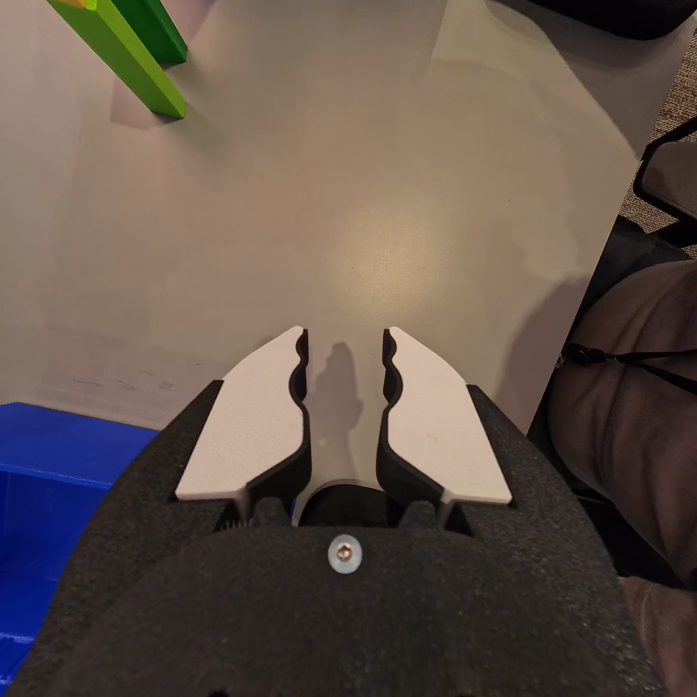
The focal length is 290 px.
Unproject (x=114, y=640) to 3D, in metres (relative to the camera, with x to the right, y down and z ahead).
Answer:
(-0.032, 0.040, 0.040)

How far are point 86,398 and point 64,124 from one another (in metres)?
0.241

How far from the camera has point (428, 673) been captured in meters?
0.038

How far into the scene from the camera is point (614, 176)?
0.265 metres

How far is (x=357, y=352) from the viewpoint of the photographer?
28.4 centimetres

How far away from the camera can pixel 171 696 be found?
1.42 inches

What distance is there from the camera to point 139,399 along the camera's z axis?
28.4 cm

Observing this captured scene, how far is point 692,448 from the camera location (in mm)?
249

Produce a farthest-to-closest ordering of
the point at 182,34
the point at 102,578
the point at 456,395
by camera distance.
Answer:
the point at 182,34, the point at 456,395, the point at 102,578

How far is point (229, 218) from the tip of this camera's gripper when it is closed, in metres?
0.193

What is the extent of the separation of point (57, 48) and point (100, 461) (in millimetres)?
336

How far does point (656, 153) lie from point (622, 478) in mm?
402

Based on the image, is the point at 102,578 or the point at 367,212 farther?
the point at 367,212

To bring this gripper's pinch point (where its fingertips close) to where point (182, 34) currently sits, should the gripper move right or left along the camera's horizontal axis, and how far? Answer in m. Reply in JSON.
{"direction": "left", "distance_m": 0.136}

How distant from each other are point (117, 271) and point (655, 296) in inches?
22.36

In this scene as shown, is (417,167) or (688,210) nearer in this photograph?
(417,167)

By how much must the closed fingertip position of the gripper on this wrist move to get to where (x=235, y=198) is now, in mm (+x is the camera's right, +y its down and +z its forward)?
(-100, -126, 117)

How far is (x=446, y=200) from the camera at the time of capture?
26.6cm

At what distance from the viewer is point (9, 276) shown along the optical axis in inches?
10.44

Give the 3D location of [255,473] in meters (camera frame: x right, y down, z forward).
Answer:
(-0.021, 0.028, 0.066)

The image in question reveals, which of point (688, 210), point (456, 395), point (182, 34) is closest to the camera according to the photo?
point (456, 395)

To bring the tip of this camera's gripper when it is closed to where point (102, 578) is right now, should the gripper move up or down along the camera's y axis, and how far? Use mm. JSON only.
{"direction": "down", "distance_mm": 46}

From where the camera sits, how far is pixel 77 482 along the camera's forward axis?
188 mm

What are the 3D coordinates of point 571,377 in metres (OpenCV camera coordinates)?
(0.293, 0.038, 0.384)

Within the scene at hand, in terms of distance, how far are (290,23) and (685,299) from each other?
1.488 ft

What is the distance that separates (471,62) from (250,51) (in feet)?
0.615

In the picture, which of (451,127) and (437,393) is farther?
(451,127)
